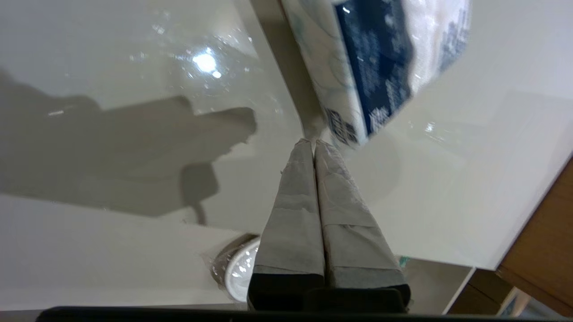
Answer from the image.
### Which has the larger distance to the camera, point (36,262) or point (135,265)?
point (135,265)

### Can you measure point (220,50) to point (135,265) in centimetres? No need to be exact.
around 33 centimeters

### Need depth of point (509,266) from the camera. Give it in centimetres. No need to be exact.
around 55 centimeters

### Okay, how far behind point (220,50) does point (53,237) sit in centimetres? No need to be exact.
around 16 centimeters

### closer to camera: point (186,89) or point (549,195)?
point (186,89)

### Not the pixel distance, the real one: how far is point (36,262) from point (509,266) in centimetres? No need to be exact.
around 74 centimeters

